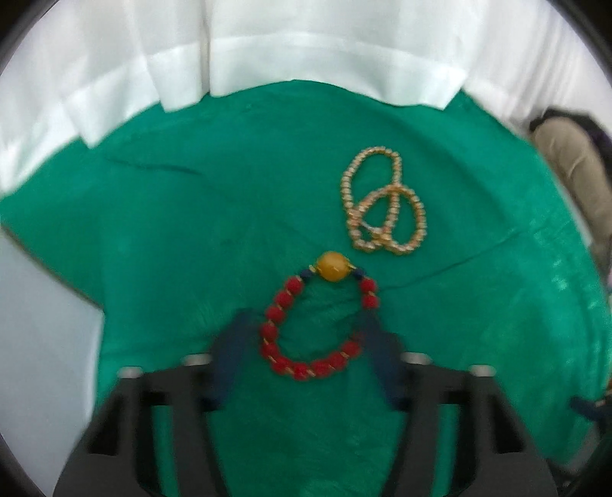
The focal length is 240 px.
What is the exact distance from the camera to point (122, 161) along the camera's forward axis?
0.19m

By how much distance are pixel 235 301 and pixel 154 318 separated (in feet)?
0.18

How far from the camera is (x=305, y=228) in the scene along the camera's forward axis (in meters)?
0.16

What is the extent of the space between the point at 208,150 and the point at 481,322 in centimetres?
27.1

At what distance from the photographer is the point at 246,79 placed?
25.2cm

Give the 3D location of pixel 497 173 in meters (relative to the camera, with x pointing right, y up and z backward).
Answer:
(0.267, 0.111, -0.225)

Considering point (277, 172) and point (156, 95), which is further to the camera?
point (156, 95)

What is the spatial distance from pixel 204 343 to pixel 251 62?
0.33 meters

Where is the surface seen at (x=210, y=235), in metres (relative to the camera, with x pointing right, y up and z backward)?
(-0.062, 0.013, -0.150)

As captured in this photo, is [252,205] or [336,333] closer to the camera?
[336,333]

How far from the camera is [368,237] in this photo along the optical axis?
15.5 cm

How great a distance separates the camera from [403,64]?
9.04 inches

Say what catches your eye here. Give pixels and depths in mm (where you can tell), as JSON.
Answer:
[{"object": "green-clothed worktop", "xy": [161, 237], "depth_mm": 147}, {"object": "red bead bracelet", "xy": [318, 329]}]

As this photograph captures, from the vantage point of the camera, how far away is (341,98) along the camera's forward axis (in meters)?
0.24

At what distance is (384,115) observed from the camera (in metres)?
0.22

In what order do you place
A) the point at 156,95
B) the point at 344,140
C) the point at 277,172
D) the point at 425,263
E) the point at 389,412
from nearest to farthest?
1. the point at 389,412
2. the point at 425,263
3. the point at 277,172
4. the point at 344,140
5. the point at 156,95

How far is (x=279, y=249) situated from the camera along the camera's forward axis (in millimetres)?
148

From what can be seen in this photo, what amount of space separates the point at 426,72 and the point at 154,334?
1.490 ft
